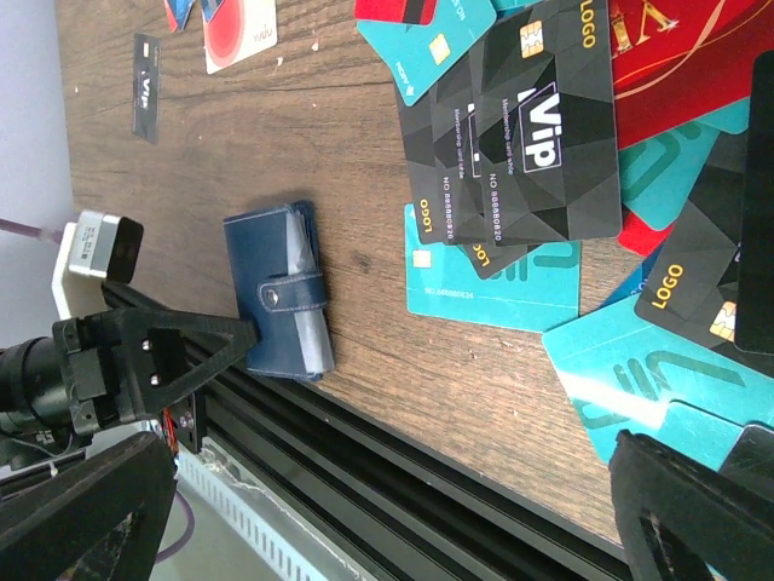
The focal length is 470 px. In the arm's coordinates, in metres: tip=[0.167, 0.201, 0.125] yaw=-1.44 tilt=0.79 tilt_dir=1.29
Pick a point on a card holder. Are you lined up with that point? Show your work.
Card holder: at (272, 245)
Spot straight below the gripper: (596, 350)
Error right in the picture ≈ -0.182 m
Error up in the picture ≈ 0.033 m
Picture right, in the arm's axes = (cos(yaw), sin(yaw)) = (cos(-1.44), sin(-1.44)) = (0.130, -0.991)
Picture up, in the arm's axes = (-sin(yaw), cos(yaw)) = (0.991, 0.130)
Move = error right × picture right + error up × picture up = -0.182 × (0.130, -0.991) + 0.033 × (0.991, 0.130) = (0.009, 0.185) m
Goal = tip + move = (0.167, 0.201) + (0.009, 0.185) = (0.176, 0.386) m
Distance to move = √(0.009² + 0.185²) = 0.185 m
Lined up (within 0.02 m)? 0.185 ≥ 0.02, so no
